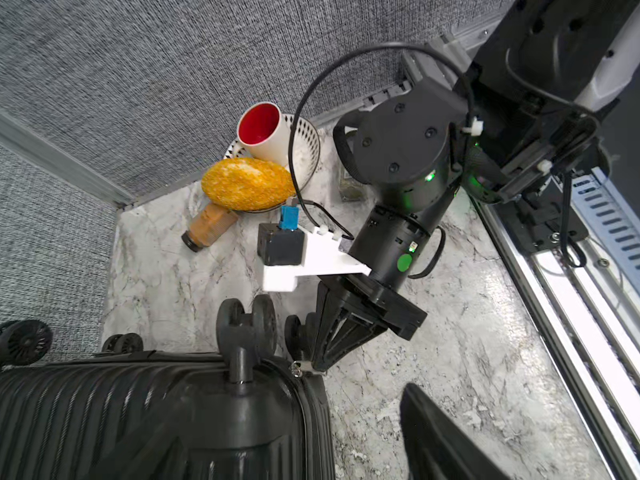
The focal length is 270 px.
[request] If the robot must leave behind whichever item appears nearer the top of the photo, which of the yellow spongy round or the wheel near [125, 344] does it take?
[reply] the wheel
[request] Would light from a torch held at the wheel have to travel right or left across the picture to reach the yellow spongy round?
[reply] right
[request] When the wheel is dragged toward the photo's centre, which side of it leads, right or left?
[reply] right
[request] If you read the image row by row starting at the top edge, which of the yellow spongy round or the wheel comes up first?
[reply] the yellow spongy round
